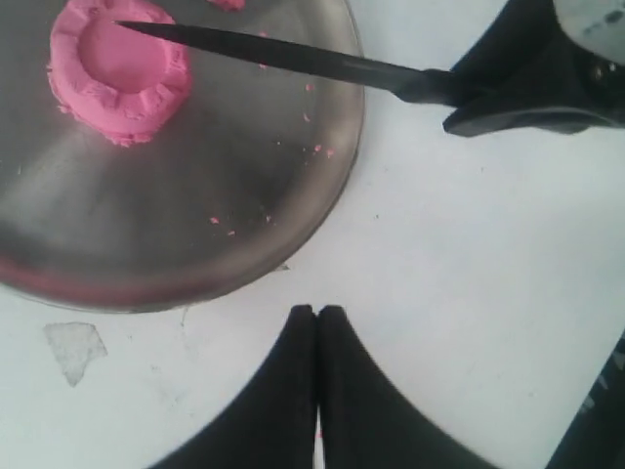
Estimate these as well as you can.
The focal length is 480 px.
Question: Q: distance between the point at column 600, row 319 and the plate at pixel column 292, row 195?
Answer: 10.0 in

Question: Q: distance between the point at column 498, row 353 and the point at column 624, row 154?
Answer: 8.2 in

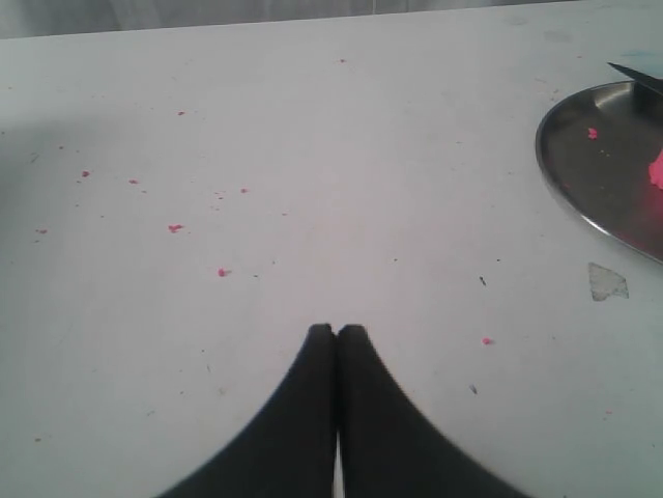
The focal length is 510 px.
Question: Q: distance between the plate at pixel column 580, row 156 and the point at column 442, row 379?
Answer: 9.2 in

Question: Q: distance between the point at column 293, row 205 and the point at column 555, row 357?
Answer: 7.7 in

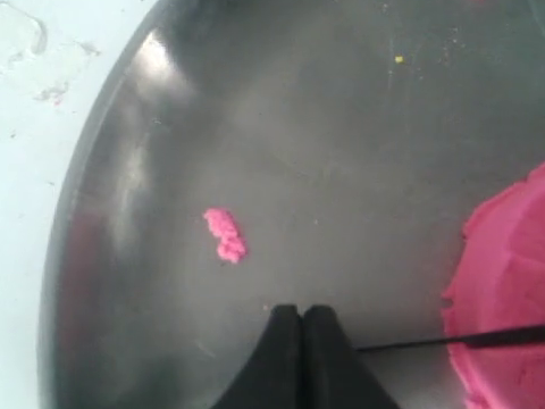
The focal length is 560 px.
Question: Q: distance between the point at column 488, row 114 and the black knife at pixel column 525, row 335?
Answer: 2.5 in

Question: Q: distance between the point at column 43, row 376 and the point at column 161, row 295?
Answer: 1.3 in

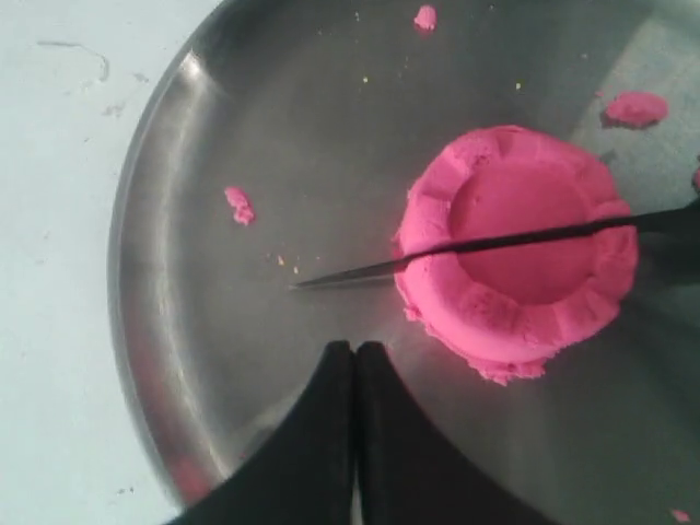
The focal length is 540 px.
Question: Q: distance between the point at column 487, row 461 and the black knife at pixel column 525, row 236?
Answer: 2.7 in

Question: Q: distance between the point at column 424, row 214 and the point at column 72, row 221?
Answer: 5.0 in

